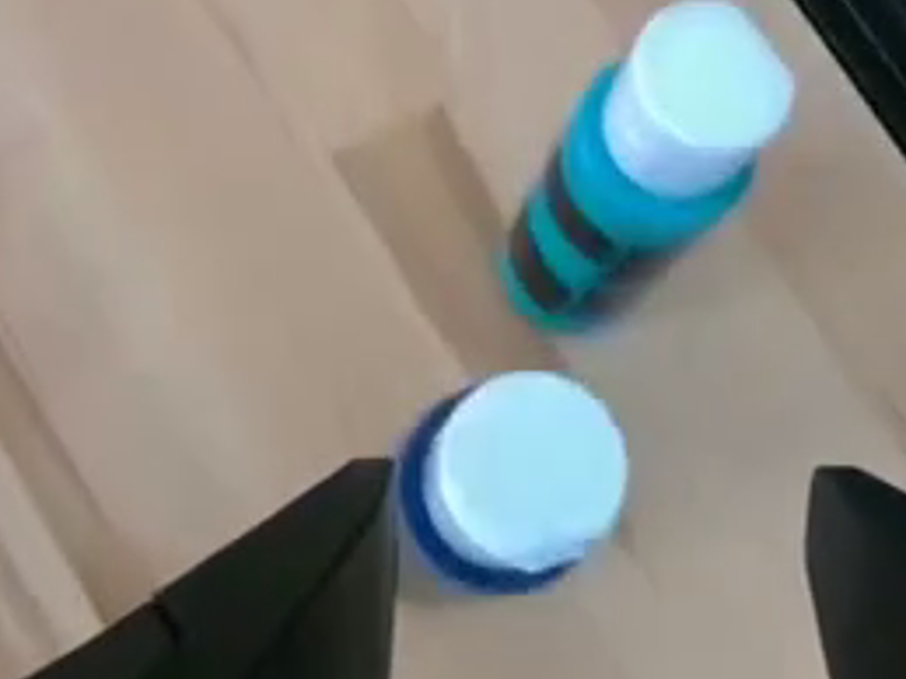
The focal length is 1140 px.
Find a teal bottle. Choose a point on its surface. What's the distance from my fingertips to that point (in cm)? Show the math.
Where the fingertips would meet: pixel (612, 536), depth ≈ 11.0 cm
Teal bottle: pixel (652, 169), depth ≈ 19.1 cm
Ahead = object depth − fingertip depth = 19.1 − 11.0 = 8.1 cm
Right of the fingertips ≈ 1.4 cm
Down from the fingertips ≈ -4.7 cm
Total distance = √(ahead² + right² + down²) = √(8.1² + 1.4² + (-4.7)²) = 9.5 cm
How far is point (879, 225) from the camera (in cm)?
30.1
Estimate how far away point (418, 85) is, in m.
0.28
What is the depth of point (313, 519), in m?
0.09
